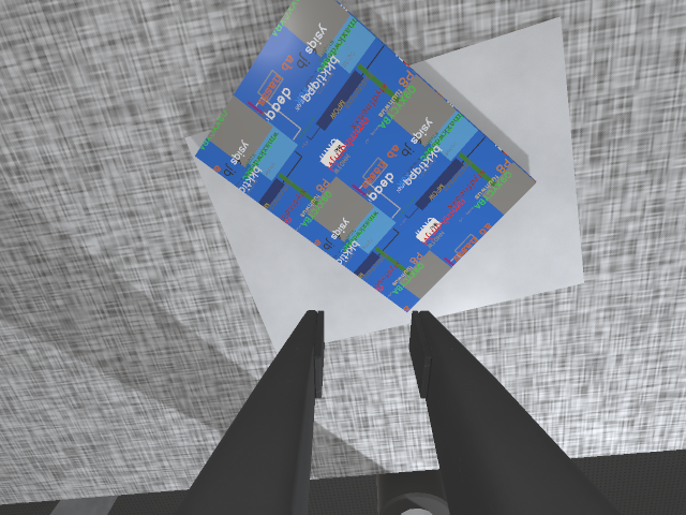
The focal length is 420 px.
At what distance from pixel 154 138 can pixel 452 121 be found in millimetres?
246

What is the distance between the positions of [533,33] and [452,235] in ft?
0.532

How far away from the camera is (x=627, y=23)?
30.8cm

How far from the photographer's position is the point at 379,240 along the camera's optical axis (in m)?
0.363

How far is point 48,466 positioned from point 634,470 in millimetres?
1862

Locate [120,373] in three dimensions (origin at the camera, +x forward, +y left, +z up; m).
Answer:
(0.452, 0.241, -0.126)

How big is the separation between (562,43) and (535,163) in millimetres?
89

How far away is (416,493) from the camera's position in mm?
479

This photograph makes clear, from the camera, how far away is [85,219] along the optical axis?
1.261 feet

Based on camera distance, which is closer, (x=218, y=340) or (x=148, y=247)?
(x=148, y=247)

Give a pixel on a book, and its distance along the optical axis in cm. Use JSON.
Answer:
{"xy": [361, 153], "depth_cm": 33.5}

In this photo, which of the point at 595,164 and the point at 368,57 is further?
the point at 595,164

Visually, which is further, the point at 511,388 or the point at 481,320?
the point at 511,388

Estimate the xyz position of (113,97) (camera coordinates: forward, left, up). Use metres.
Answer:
(0.342, 0.188, 0.131)

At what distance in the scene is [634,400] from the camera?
1.446 feet

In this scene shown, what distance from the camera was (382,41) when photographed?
1.045ft

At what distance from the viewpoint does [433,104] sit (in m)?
0.318

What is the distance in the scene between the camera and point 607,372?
42.8 cm
